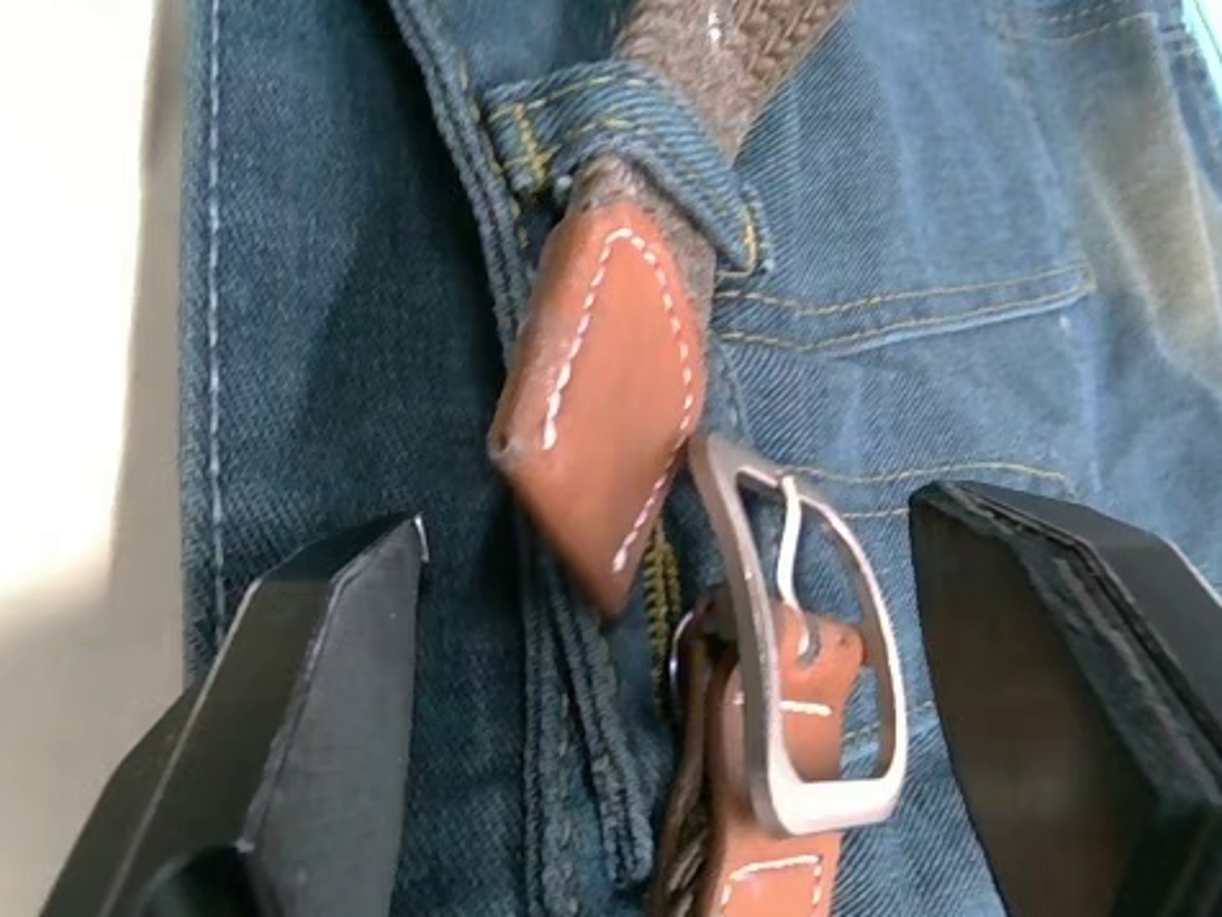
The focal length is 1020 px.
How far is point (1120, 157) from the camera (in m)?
0.328
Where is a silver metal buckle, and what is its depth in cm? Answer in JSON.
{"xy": [794, 805], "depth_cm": 10.1}
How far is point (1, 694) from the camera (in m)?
0.093
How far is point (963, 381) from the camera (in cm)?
20.7
